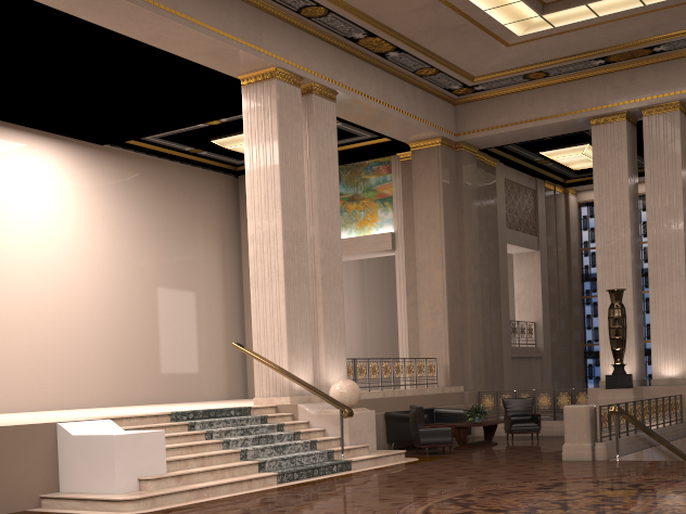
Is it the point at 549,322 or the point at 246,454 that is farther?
the point at 549,322

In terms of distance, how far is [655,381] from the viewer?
60.2ft

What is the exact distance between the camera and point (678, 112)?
18707mm

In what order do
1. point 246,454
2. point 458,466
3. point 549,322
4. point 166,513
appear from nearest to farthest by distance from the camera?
1. point 166,513
2. point 246,454
3. point 458,466
4. point 549,322

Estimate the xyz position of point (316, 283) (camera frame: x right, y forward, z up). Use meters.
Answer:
(-0.45, 16.36, -0.46)

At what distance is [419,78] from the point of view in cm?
1962

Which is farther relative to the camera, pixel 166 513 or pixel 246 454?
pixel 246 454

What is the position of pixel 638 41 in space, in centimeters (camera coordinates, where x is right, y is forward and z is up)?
(541, 1819, 389)

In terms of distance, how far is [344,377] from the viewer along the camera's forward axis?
16.6 m

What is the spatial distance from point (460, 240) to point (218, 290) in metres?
5.89

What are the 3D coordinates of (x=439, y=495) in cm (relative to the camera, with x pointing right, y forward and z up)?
(107, 1038, -263)

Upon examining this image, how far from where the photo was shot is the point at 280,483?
12.2m

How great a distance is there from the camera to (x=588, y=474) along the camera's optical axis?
11.8 meters

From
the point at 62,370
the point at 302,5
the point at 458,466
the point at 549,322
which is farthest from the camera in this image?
the point at 549,322

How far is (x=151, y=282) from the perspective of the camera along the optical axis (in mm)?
20912

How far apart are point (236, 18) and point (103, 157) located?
6399 mm

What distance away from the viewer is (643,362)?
1911 cm

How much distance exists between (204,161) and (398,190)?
4.50 metres

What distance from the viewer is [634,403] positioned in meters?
15.2

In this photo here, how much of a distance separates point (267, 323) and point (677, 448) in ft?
25.4

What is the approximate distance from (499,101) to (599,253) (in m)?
3.87

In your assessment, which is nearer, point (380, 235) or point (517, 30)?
point (517, 30)

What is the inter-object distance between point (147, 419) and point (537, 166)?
14669 mm
